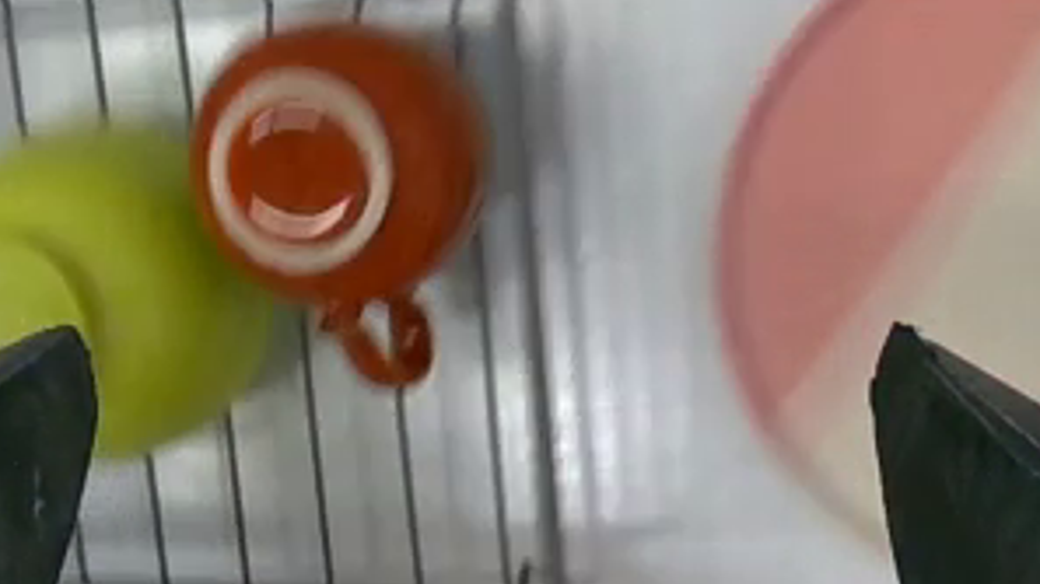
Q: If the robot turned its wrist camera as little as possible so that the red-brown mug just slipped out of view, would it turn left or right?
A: right
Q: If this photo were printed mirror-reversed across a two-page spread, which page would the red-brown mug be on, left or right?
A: right
